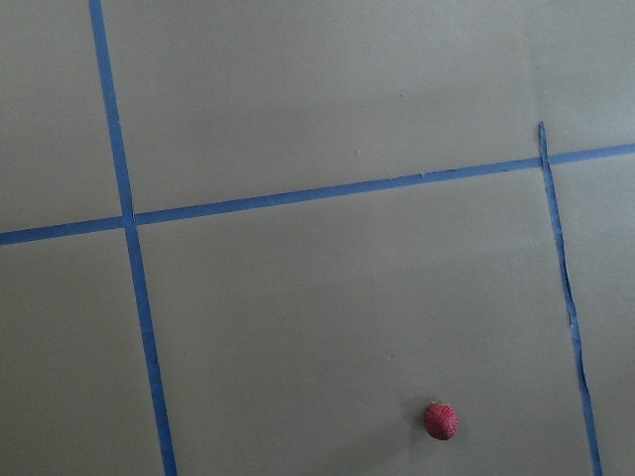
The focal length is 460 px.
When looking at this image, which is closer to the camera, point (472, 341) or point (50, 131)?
point (50, 131)

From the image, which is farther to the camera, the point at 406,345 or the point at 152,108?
the point at 406,345

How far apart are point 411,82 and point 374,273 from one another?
18.6cm

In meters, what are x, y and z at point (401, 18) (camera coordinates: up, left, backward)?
(0.214, -0.080, -0.443)

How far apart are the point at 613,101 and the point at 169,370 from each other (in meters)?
0.516

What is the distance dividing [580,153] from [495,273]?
15.8cm

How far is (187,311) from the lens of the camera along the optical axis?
0.393m

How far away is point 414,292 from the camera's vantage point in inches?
17.04

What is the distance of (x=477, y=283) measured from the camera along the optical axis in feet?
1.462

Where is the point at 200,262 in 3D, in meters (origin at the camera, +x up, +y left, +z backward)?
(-0.019, 0.101, -0.397)

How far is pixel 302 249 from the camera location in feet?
1.359

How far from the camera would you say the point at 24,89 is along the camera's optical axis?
376mm

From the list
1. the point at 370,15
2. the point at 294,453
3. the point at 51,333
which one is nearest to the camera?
the point at 51,333

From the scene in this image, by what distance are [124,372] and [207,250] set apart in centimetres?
12.1

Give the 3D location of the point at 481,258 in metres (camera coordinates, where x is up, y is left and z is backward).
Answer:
(-0.017, -0.159, -0.448)

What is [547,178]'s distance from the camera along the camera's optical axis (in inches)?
18.34

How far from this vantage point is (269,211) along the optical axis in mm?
410

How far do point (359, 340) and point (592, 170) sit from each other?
301mm

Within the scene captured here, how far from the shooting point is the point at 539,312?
0.457 meters

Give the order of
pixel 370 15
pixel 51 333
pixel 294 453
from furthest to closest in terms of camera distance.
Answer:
pixel 370 15, pixel 294 453, pixel 51 333

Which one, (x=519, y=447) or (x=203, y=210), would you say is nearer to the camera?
(x=203, y=210)

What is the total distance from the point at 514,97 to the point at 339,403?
1.125ft

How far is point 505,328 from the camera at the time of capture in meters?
0.449
